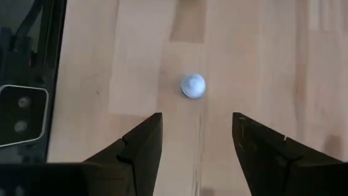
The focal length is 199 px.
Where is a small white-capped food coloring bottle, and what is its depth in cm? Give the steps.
Position in the image: (194, 85)
Edges: (180, 86), (205, 86)
Size in pixels = 205 - 180 = 25 px
Real size: about 2.0 cm
Distance from the camera = focal length * real size / size in pixels = 199 * 2.0 / 25 = 15.9 cm
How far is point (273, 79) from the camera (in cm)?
17.6
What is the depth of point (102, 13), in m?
0.187
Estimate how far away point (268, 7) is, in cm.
18.2
